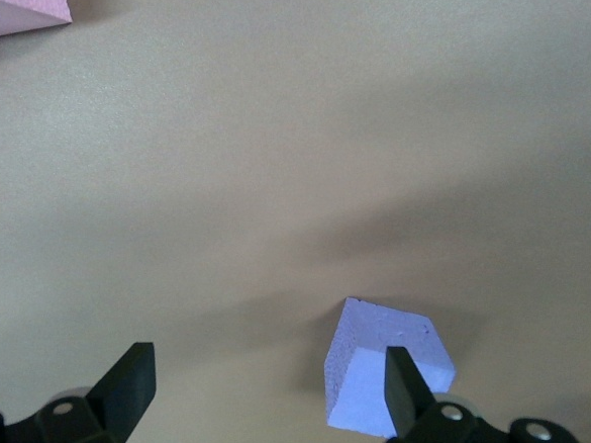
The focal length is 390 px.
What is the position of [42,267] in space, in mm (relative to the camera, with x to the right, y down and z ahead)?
(-179, 33, 276)

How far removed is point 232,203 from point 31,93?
14.1 cm

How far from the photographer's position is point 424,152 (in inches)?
9.62

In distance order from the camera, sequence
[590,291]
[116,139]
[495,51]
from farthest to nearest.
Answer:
[590,291] → [116,139] → [495,51]

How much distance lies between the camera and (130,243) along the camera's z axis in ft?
0.880

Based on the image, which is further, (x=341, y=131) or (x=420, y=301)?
(x=420, y=301)

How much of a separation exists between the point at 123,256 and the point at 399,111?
207mm

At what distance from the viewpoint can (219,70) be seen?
23.2 cm

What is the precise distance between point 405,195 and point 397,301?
0.077 meters

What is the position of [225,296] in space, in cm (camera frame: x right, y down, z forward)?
(-5.0, 5.4, 27.9)

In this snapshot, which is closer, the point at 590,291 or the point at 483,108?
the point at 483,108

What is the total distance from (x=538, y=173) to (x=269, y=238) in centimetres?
17.8

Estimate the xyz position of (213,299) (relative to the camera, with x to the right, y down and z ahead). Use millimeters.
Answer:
(-58, 56, 280)

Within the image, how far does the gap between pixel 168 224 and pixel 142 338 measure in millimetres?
95

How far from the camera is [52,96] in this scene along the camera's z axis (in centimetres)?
23.9

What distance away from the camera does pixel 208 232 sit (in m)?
0.264

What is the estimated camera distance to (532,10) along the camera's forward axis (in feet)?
0.716

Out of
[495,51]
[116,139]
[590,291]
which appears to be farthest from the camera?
[590,291]

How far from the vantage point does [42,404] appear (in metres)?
0.314

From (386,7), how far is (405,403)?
20.4 centimetres

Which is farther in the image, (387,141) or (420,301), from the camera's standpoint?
(420,301)

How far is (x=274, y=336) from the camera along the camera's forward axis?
0.288m

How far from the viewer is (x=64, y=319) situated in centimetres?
28.8
